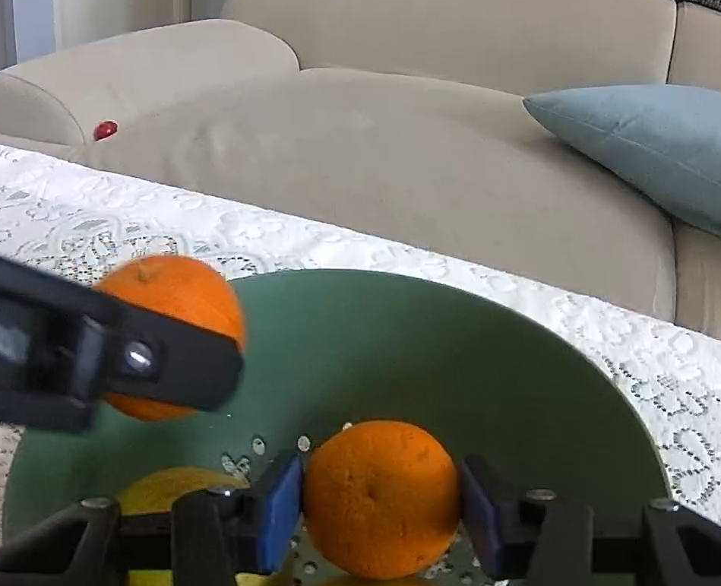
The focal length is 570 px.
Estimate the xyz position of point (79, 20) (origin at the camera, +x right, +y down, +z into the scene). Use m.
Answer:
(-1.270, -1.244, 2.137)

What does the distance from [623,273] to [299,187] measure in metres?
0.306

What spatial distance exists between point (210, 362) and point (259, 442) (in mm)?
138

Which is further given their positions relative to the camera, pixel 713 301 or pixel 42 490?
pixel 713 301

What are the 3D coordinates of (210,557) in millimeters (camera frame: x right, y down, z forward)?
(-21, 36, 70)

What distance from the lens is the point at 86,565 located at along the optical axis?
64 mm

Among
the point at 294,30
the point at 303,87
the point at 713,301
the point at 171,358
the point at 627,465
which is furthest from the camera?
the point at 294,30

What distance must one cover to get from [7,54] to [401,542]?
2.522 metres

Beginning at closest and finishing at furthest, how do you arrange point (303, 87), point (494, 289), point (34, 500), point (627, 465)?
point (34, 500) < point (627, 465) < point (494, 289) < point (303, 87)

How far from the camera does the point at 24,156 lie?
0.605 meters

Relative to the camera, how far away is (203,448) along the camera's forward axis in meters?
0.227

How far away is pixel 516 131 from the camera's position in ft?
2.211

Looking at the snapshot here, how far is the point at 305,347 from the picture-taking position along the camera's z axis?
24.0cm

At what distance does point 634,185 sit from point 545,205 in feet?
0.448

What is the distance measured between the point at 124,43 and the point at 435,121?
0.610 meters

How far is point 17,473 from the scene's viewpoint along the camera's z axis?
137mm

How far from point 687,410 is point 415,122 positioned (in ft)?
1.607

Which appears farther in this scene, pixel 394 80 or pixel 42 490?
pixel 394 80

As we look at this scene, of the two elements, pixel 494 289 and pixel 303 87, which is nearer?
pixel 494 289

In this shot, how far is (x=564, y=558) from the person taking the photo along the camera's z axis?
71 millimetres

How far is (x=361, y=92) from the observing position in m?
0.804

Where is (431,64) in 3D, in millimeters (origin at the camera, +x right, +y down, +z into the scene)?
(136, -452, 1055)

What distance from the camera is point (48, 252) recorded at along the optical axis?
0.410 meters
